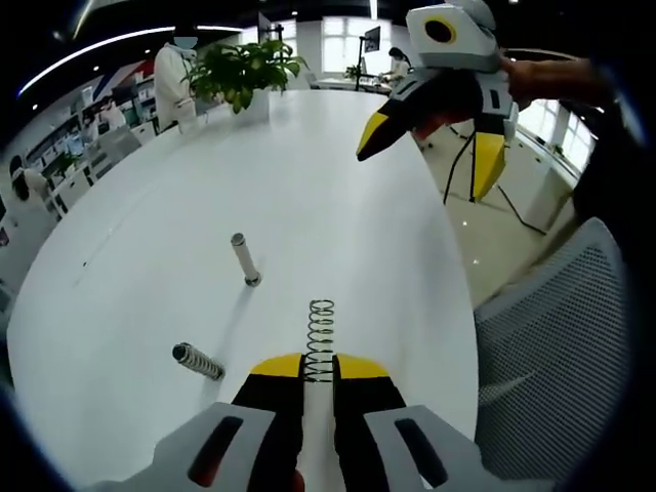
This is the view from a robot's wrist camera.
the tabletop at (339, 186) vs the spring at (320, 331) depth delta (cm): 14.9
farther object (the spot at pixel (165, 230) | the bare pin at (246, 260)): spot at pixel (165, 230)
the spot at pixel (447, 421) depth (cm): 11.4
